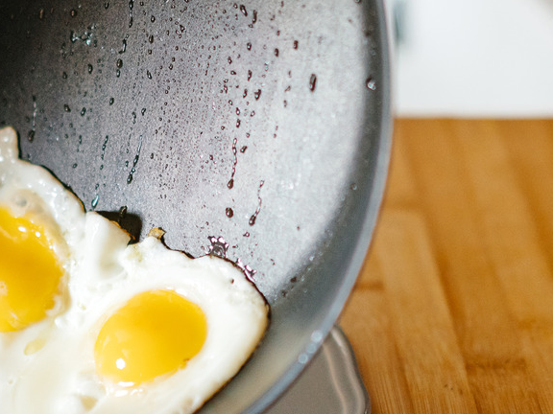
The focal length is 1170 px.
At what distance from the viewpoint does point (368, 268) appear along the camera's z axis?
2.41 ft

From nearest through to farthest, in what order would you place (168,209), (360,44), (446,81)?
(360,44)
(168,209)
(446,81)

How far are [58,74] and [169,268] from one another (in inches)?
5.1

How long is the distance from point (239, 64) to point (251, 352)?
137 millimetres

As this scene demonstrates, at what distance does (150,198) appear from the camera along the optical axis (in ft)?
1.97

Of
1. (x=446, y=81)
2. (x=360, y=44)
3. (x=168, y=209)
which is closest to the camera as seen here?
(x=360, y=44)

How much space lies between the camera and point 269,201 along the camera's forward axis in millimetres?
559

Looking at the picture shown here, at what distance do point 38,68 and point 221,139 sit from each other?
13cm

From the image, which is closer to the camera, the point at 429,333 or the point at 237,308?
the point at 237,308

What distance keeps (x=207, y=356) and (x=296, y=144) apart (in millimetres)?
108

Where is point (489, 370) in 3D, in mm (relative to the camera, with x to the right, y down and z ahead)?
(116, 89, 651)

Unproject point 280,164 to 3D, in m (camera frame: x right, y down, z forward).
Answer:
(0.00, -0.02, 0.55)

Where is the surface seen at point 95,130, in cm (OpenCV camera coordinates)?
(-10, -4, 62)

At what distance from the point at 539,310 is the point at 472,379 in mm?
81

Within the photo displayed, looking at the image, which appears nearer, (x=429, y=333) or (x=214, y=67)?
(x=214, y=67)

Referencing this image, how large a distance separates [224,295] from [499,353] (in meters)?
0.18

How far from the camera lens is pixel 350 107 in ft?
1.68

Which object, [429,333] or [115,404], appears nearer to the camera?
[115,404]

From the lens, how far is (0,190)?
2.09ft

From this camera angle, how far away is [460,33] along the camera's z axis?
4.25 ft

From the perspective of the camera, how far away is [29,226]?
0.62 meters

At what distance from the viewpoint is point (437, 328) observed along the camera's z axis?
68 cm

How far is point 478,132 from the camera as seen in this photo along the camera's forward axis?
869mm
